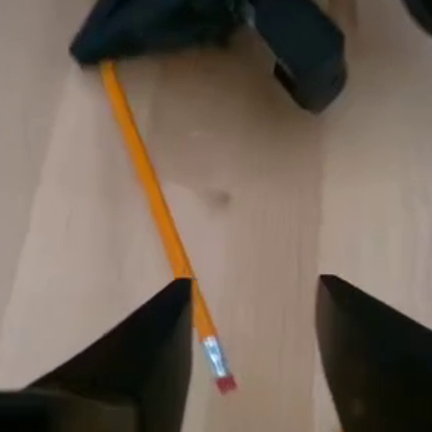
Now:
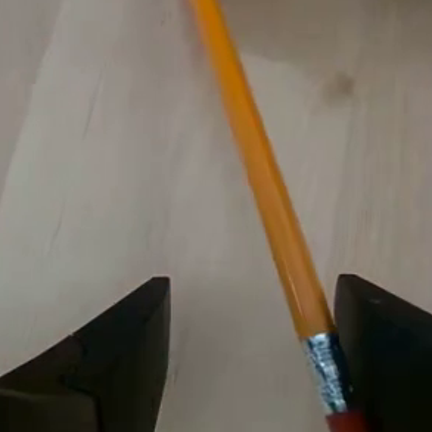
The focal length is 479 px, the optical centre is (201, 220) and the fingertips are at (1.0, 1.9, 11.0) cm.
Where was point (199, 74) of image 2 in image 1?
[137, 196]
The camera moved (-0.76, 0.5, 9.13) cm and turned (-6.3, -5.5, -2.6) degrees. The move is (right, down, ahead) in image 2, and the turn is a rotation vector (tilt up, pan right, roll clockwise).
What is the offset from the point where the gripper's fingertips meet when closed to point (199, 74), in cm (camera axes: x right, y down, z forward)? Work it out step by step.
Match in image 1: (137, 196)
Lens distortion: small
With the camera's turn undone = (137, 196) rotated by (6.3, 5.5, 2.6) degrees = (185, 141)
Shift in y = 141 − 74 = 67 px
Pixels from centre = 141 − 220 = -79 px
Depth = (focal length × move down − pixels from centre × move ahead) / shift = (479 × 0.5 − (-79) × 9.13) / 67 = (239.5 − (-721.27)) / 67 = 960.77 / 67 = 14.3 cm
Right of the camera = (x − centre x) × depth / focal length = (199 − 201) × 14.3 / 479 = -0.1 cm
Down from the camera = (y − centre y) × depth / focal length = (74 − 220) × 14.3 / 479 = -4.4 cm
Offset = (right, down, depth) − fingertips = (-0.1, -4.4, 14.3) − (1.0, 1.9, 11.0) = (-1.1, -6.3, 3.3) cm
Between the fingers? no
